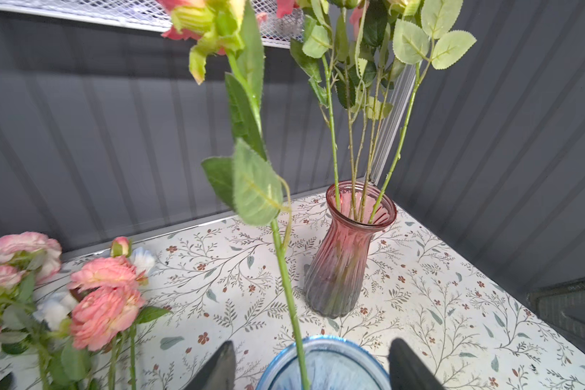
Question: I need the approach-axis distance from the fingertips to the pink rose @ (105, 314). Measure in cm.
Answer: 15.6 centimetres.

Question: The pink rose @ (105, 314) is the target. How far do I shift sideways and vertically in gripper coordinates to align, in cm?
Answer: Left: 25.2 centimetres, down: 14.7 centimetres.

